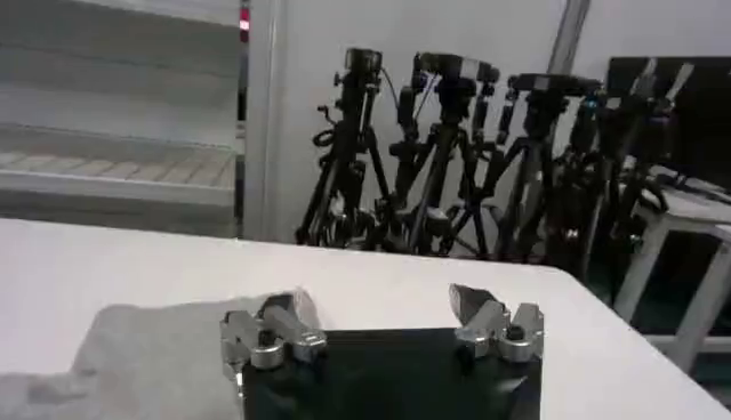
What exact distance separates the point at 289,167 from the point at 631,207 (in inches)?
42.25

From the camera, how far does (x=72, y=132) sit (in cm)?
106.1

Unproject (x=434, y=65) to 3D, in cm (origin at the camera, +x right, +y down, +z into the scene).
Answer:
(16.0, -37.5, 93.2)

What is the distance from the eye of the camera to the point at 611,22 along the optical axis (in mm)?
1458

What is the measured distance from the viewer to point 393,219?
1038 millimetres

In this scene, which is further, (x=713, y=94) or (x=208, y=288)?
(x=713, y=94)

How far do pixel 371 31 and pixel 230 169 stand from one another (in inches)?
28.43

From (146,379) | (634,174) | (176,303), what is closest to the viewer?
(146,379)

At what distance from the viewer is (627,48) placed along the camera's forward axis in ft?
4.94

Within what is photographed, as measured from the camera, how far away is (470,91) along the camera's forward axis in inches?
38.52

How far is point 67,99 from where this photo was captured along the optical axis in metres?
1.04

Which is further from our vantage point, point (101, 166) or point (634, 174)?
point (634, 174)

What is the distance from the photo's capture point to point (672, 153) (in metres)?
1.25

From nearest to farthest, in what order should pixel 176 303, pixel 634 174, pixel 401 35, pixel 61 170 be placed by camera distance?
pixel 176 303
pixel 61 170
pixel 634 174
pixel 401 35

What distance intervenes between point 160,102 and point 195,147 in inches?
6.39

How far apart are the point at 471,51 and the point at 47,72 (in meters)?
1.33

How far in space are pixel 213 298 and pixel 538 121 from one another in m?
1.00

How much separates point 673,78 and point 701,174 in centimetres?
32.8

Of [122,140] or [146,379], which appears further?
[122,140]

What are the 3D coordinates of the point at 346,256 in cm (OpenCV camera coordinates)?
(-2.9, 4.8, 46.8)

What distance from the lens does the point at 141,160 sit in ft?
3.07

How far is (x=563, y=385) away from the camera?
0.31 metres

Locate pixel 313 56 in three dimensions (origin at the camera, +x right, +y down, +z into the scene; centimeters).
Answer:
(-19.1, -54.3, 127.4)
